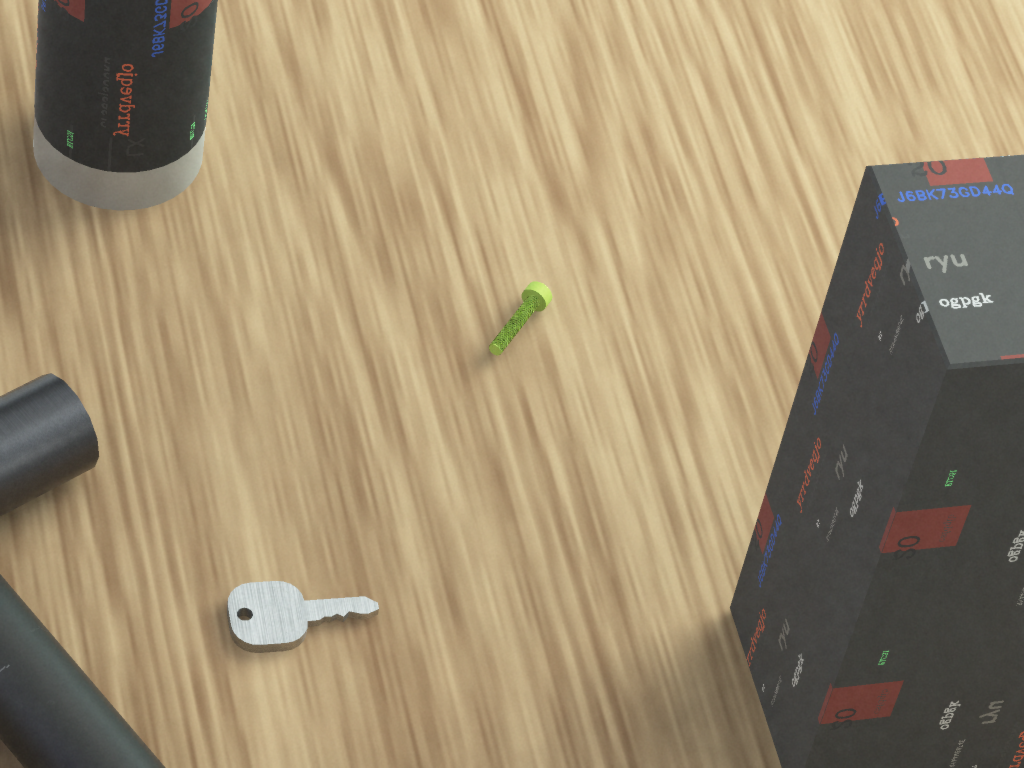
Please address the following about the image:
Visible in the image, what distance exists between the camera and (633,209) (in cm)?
94.5

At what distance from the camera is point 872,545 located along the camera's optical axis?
0.750 metres

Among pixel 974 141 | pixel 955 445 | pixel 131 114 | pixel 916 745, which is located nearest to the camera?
pixel 955 445

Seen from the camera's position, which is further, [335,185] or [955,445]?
[335,185]

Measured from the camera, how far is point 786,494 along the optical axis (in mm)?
805

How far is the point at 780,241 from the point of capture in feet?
3.098

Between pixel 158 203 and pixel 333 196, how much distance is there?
0.049m

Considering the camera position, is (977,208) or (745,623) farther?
(745,623)

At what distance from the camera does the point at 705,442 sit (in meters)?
0.892

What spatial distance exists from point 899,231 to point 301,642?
200mm

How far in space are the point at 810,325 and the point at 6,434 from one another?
9.07 inches

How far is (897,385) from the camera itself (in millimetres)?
726

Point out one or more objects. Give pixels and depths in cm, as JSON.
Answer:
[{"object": "key", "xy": [285, 615], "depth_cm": 83.2}]

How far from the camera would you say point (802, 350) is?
3.013 ft

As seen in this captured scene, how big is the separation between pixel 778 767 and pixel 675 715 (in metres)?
0.029

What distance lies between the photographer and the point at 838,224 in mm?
952

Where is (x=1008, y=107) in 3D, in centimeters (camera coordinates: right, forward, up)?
(14.7, 99.3, 8.2)

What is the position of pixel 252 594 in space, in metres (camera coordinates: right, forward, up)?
(-0.065, 0.835, -0.052)
